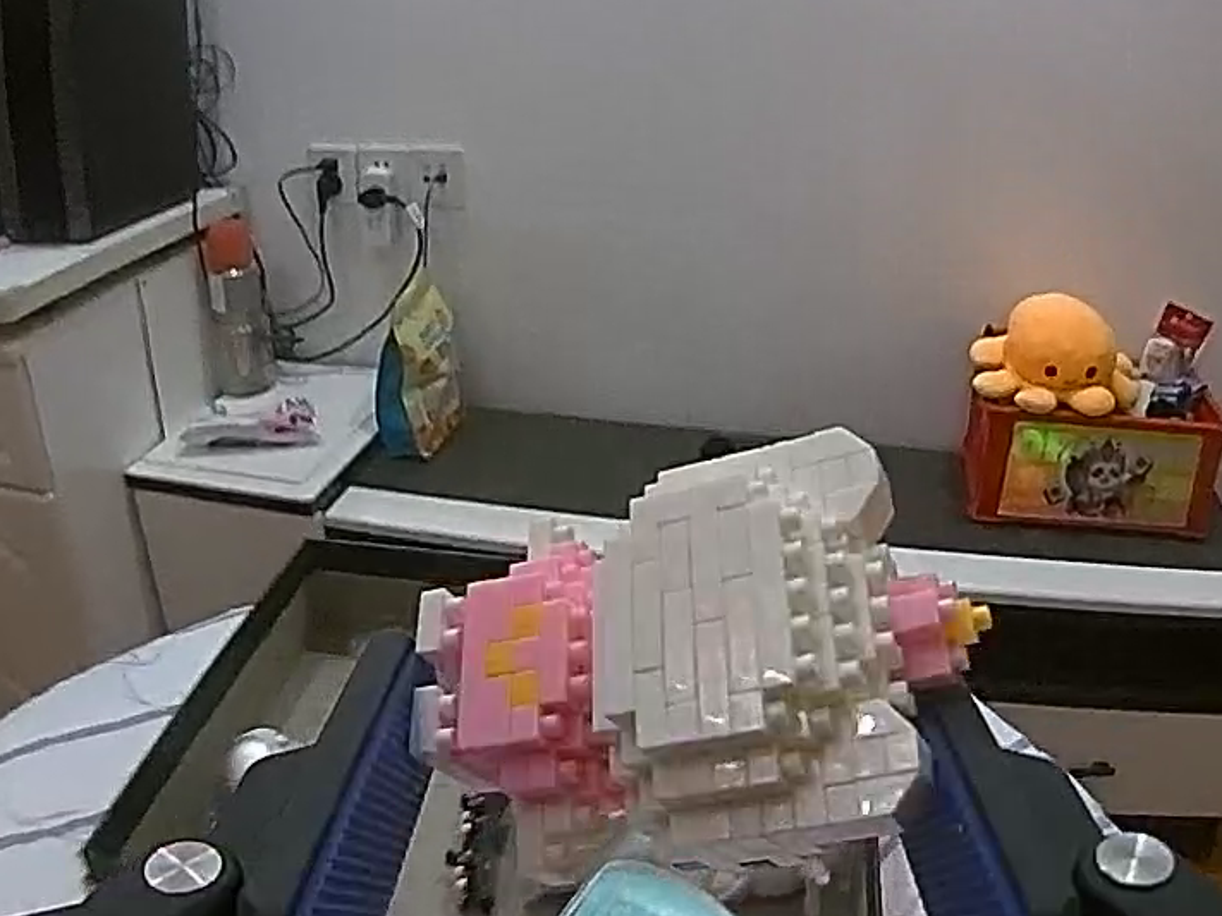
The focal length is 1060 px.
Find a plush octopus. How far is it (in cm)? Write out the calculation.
Pixel: (1057, 356)
Endpoints: (1051, 411), (1061, 294)
Span in pixels = √((1061 − 1051)² + (411 − 294)²) = 117 px
Actual span ≈ 14.1 cm
Depth = focal length × actual span ÷ span in pixels = 1060 × 14.1 ÷ 117 = 127.7 cm
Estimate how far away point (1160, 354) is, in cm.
131.8
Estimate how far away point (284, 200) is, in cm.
151.5
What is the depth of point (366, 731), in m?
0.10
